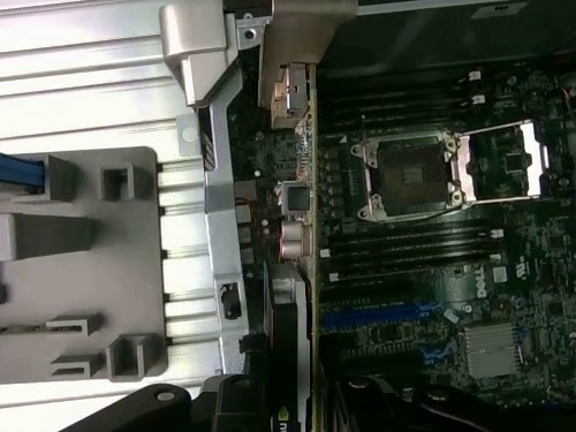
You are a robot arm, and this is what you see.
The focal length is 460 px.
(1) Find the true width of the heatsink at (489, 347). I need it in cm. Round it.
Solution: 4 centimetres
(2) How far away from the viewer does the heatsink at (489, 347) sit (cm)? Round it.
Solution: 39 centimetres
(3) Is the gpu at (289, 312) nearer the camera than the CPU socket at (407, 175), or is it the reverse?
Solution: The gpu
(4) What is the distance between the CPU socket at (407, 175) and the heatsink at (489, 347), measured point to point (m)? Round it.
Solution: 0.16 metres
